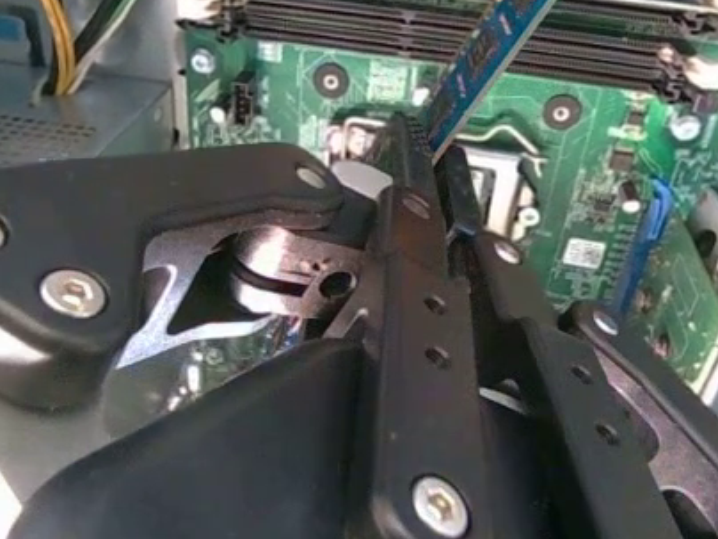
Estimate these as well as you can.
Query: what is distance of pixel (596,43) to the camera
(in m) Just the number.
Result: 0.202
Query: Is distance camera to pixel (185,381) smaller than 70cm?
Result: yes
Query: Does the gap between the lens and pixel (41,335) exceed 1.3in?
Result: yes
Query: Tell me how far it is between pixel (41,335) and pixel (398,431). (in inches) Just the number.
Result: 1.4
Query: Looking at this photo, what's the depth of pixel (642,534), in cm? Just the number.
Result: 7.6
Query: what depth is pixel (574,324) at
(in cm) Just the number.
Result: 12.0
